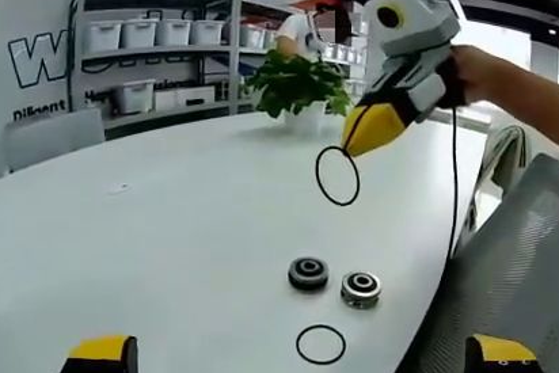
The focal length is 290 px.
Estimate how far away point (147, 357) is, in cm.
19.5
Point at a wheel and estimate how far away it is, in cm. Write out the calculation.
Location: (307, 274)
Edges: (288, 273), (327, 273)
Apparent size = 327 - 288 = 39 px
Actual size ~ 4.1 cm
Depth = focal length * actual size / apparent size = 290 * 4.1 / 39 = 30.5 cm
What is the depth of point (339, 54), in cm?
390.5
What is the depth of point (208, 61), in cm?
262.6
